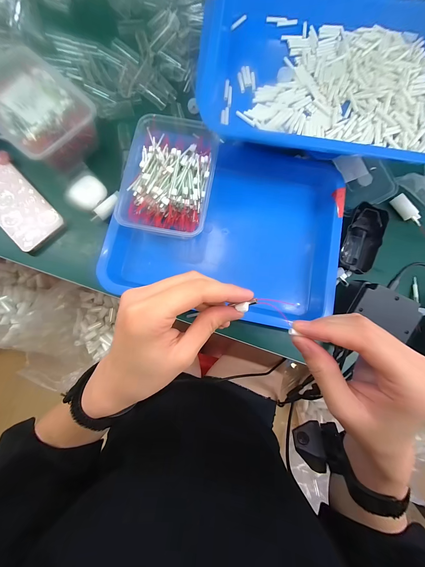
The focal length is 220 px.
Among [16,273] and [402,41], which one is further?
[16,273]

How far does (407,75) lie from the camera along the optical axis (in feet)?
0.96

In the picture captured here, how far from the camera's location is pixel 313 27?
322mm

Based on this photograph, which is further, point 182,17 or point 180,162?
point 182,17

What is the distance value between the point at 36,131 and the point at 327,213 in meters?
0.44

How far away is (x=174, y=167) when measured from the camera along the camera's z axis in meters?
0.30

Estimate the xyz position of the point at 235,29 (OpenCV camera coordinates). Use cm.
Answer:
(3.3, -37.0, 31.7)

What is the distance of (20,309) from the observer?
63.6 cm

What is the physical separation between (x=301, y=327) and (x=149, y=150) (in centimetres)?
30.6

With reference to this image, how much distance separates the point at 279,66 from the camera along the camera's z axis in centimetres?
30.7

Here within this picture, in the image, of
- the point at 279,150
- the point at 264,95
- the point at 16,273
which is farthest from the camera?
the point at 16,273

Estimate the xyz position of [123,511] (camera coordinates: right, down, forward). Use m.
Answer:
(-0.131, 0.336, 0.322)

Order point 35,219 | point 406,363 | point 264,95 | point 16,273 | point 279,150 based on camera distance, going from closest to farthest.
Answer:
1. point 406,363
2. point 264,95
3. point 35,219
4. point 279,150
5. point 16,273

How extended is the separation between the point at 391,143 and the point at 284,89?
164 millimetres

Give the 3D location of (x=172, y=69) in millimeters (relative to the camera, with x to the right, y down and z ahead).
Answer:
(-70, -375, 382)

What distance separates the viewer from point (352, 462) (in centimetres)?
21.0

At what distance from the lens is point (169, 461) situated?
37.9cm

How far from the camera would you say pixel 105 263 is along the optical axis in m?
0.31

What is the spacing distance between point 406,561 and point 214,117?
0.51 meters

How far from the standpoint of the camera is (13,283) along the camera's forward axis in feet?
2.31

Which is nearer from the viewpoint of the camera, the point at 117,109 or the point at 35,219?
the point at 35,219

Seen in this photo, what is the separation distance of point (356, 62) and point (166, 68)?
11.88 inches

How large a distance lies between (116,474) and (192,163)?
47.6cm
